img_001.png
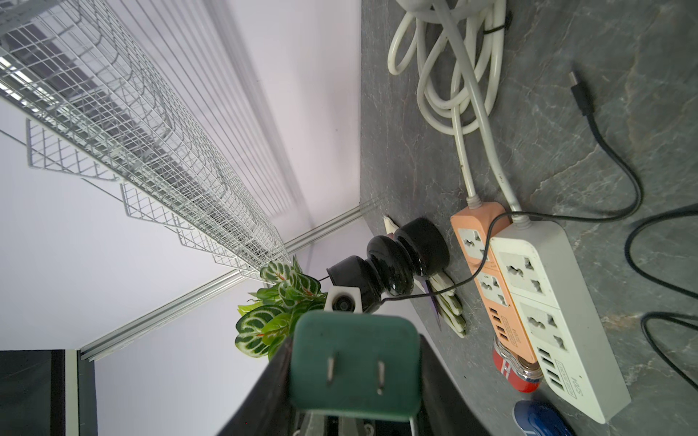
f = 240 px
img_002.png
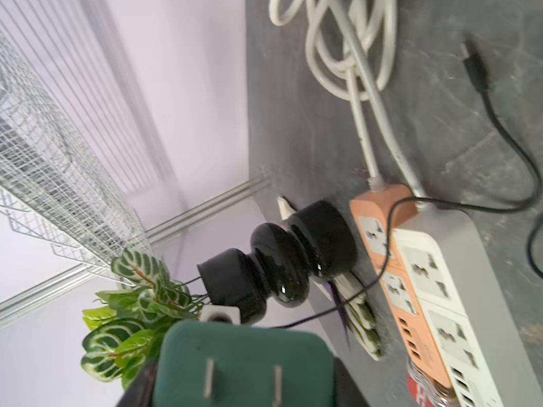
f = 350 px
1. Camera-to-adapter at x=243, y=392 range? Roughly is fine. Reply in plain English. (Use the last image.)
It's roughly 3 in from the lens.
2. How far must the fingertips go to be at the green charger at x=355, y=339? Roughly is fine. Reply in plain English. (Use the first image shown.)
The green charger at x=355, y=339 is 1 in away.
